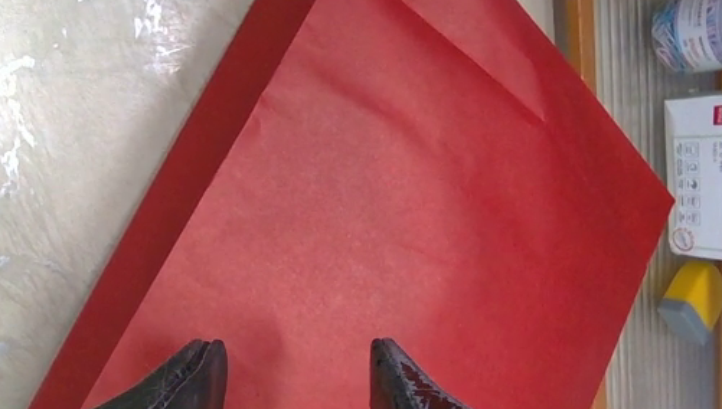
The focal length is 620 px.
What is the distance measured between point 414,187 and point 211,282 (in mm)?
86

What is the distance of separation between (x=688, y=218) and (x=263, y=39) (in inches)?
13.51

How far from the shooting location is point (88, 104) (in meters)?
0.257

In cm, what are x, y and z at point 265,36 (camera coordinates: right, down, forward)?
(-3.7, -6.5, 24.4)

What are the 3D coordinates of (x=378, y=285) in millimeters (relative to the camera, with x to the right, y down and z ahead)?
(6, 31, 232)

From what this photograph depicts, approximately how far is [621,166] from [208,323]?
224mm

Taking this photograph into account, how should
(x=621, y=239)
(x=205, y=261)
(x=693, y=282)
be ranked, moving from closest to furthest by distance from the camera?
1. (x=205, y=261)
2. (x=621, y=239)
3. (x=693, y=282)

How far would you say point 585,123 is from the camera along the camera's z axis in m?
0.297

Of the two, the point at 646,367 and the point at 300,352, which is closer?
the point at 300,352

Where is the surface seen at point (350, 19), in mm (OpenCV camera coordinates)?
(-4, -66, 227)

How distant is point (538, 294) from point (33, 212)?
22.0cm

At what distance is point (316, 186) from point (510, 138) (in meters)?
0.094

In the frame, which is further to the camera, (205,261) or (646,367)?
(646,367)

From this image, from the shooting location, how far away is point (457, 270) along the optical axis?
25.2 cm

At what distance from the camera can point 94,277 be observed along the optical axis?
26.0 centimetres

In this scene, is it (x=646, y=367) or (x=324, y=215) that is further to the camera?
(x=646, y=367)

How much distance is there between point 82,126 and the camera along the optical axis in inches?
10.09

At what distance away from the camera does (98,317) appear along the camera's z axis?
0.214 meters

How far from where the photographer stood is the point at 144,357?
18.9 centimetres

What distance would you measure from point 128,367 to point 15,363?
0.093m

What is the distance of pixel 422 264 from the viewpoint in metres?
0.242

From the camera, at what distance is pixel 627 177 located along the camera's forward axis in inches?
12.68

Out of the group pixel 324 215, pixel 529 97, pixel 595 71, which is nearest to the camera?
pixel 324 215
